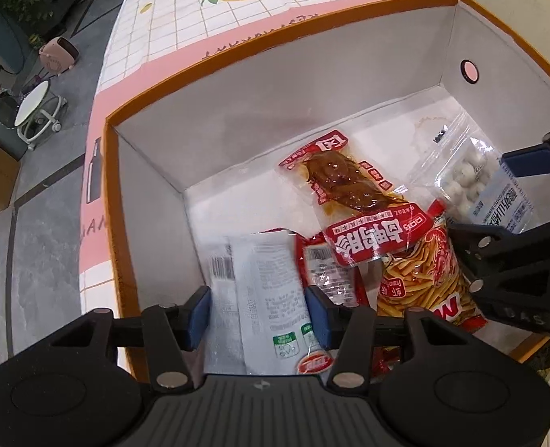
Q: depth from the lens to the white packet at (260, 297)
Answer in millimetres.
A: roughly 139 millimetres
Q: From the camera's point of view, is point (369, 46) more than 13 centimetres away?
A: yes
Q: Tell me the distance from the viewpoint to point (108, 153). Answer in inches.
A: roughly 6.2 inches
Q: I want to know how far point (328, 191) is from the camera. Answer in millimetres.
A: roughly 199 millimetres
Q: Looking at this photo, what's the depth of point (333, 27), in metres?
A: roughly 0.167 metres
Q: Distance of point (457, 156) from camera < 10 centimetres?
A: no
